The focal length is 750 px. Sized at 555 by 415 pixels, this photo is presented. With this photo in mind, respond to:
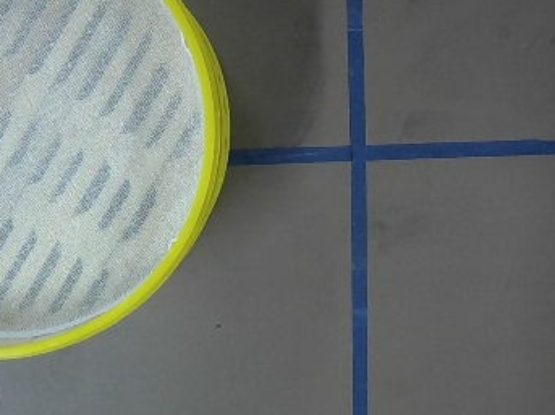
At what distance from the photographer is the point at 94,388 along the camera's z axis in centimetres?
48.5

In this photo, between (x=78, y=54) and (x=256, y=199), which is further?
(x=256, y=199)

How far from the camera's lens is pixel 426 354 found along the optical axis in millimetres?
490

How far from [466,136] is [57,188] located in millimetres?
251

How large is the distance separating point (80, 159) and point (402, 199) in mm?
204

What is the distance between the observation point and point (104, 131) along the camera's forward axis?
1.249 ft

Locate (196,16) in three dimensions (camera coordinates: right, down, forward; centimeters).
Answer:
(-5.0, -11.7, 45.8)

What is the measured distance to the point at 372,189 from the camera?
475 millimetres

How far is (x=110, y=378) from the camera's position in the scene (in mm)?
485

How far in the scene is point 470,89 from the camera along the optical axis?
0.469 metres

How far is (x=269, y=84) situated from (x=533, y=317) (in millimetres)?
228

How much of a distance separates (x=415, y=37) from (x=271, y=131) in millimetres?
106

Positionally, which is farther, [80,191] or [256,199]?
[256,199]

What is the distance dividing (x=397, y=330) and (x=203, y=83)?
0.741ft

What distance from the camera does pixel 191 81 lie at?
1.235ft

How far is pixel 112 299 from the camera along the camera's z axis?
1.282ft

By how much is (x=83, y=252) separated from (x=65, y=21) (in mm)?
118

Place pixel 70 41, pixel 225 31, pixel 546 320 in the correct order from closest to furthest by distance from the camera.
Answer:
pixel 70 41 < pixel 225 31 < pixel 546 320

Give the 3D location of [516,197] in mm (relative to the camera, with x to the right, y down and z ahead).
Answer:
(153, -6, 479)

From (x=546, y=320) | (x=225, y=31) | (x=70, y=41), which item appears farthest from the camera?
(x=546, y=320)

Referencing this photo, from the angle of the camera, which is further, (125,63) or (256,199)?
(256,199)

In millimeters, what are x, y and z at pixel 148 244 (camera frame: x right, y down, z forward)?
(-67, 19, 388)

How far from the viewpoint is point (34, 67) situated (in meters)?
0.375
